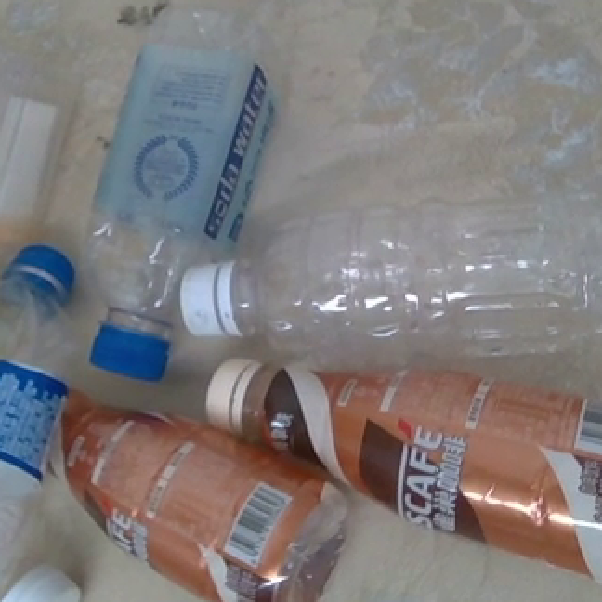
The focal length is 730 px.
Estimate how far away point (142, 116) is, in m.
0.31
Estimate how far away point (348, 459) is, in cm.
26.4
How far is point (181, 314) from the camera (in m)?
0.31
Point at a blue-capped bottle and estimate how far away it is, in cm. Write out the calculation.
Pixel: (199, 101)
Opposite edges: (118, 371), (228, 14)
Size in the image = √((228 − 118)² + (371 − 14)²) = 374 px
Actual size ≈ 15.9 cm
Distance = focal length × actual size ÷ size in the image = 730 × 15.9 ÷ 374 = 31.0 cm
